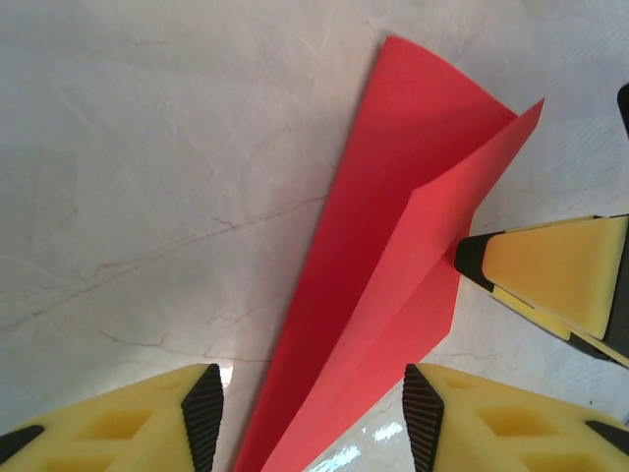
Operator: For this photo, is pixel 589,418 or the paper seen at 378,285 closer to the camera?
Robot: Pixel 589,418
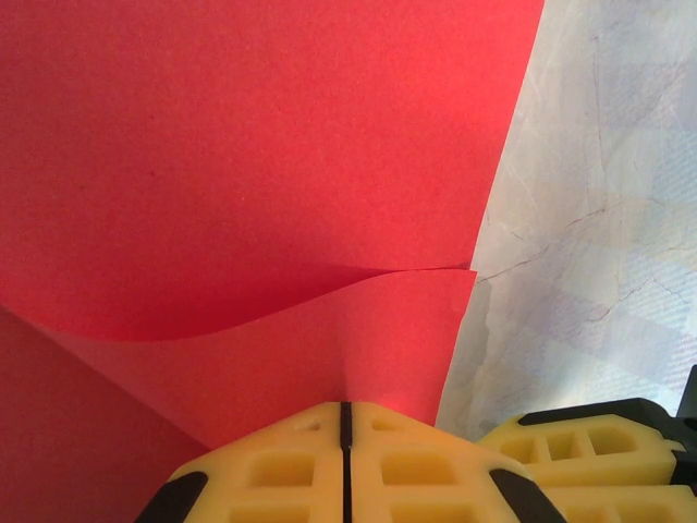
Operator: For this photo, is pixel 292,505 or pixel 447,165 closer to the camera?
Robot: Pixel 292,505
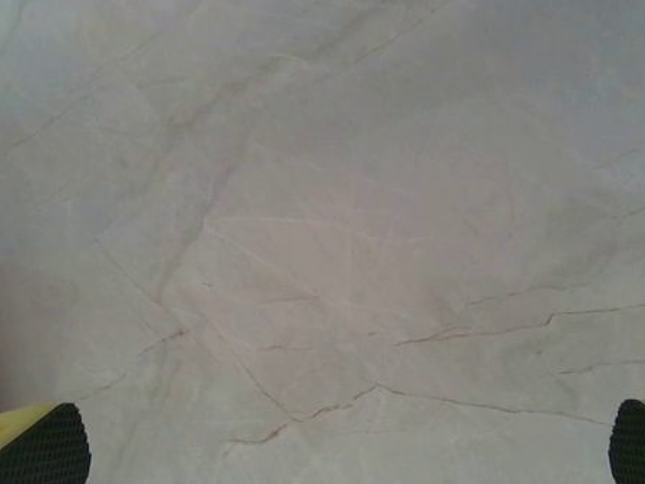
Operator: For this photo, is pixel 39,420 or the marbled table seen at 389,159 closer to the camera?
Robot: Pixel 39,420
